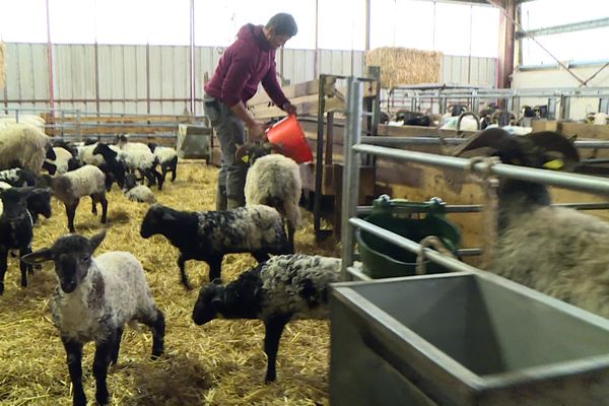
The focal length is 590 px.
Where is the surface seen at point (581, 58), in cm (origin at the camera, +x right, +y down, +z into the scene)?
(884, -462, 1900)

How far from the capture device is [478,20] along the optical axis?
76.9 feet

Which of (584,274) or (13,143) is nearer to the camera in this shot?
(584,274)

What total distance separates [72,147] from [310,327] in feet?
26.3

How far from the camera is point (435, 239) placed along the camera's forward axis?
7.22ft

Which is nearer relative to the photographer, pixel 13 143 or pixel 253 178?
pixel 253 178

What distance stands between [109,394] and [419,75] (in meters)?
19.4

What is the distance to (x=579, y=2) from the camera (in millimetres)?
19219

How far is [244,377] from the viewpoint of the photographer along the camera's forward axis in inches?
131

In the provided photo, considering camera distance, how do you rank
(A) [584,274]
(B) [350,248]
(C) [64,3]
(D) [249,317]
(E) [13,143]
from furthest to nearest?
(C) [64,3] → (E) [13,143] → (D) [249,317] → (B) [350,248] → (A) [584,274]

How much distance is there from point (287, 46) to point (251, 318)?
61.7 feet

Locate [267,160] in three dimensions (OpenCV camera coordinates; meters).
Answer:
(-0.35, -0.40, 5.58)

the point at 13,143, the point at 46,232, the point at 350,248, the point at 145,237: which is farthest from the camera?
the point at 13,143

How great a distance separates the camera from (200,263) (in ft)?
18.1

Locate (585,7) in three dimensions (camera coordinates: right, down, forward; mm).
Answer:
(8910, -6203, 18875)

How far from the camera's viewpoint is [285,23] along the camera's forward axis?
5266 millimetres

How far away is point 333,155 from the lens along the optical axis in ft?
22.6

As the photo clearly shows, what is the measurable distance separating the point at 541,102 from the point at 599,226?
20.4 metres

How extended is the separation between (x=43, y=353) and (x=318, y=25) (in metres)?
19.0

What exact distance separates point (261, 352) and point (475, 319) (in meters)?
2.15

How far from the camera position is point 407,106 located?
22812 mm

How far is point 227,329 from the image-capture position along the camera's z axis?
13.0ft

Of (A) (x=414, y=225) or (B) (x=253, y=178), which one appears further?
(B) (x=253, y=178)
